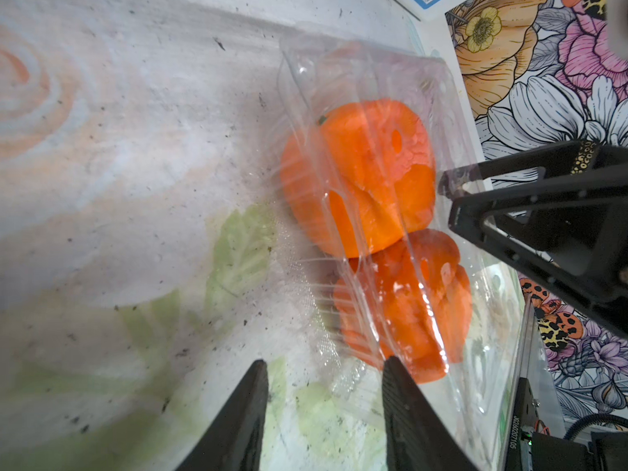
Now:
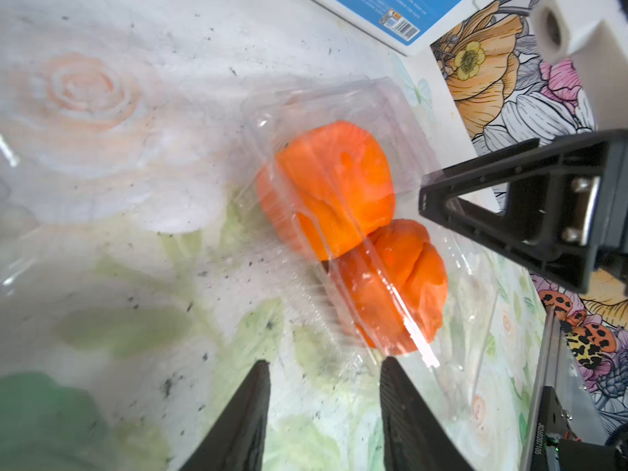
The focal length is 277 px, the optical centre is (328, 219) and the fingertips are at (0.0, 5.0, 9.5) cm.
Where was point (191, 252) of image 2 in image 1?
[165, 325]
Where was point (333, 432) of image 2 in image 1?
out of view
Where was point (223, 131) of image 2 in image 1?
[207, 137]
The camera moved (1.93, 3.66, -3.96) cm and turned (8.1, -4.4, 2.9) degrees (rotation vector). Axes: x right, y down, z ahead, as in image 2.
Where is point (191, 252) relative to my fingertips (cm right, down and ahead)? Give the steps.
Same point in image 1: (165, 325)
Lens distortion: small
Without the rotation = (165, 325) rotated by (-8.1, 4.4, -2.9) degrees = (189, 375)
Shift in y = 375 - 252 = 123 px
Pixels from centre = 375 - 219 = 156 px
Depth = (focal length * move down - pixels from centre * move ahead) / shift = (277 * 3.66 - 156 * (-3.96)) / 123 = (1013.82 - (-617.76)) / 123 = 1631.58 / 123 = 13.3 cm
Right of the camera = (x - centre x) * depth / focal length = (191 - 328) * 13.3 / 277 = -6.6 cm
Down from the camera = (y - centre y) * depth / focal length = (252 - 219) * 13.3 / 277 = 1.6 cm
From the fingertips = (right, down, depth) - fingertips = (-6.6, 1.6, 13.3) - (0.0, 5.0, 9.5) = (-6.6, -3.4, 3.8) cm
Would the fingertips close on that exact spot? no
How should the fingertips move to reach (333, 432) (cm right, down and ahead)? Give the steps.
Same point in image 1: out of view, so can't triangulate
Estimated depth: about 15.7 cm
Right of the camera: about 0.3 cm
Down from the camera: about 11.3 cm
From the fingertips = (right, down, depth) - fingertips = (0.3, 11.3, 15.7) - (0.0, 5.0, 9.5) = (0.3, 6.3, 6.2) cm
Would the fingertips close on that exact spot? no
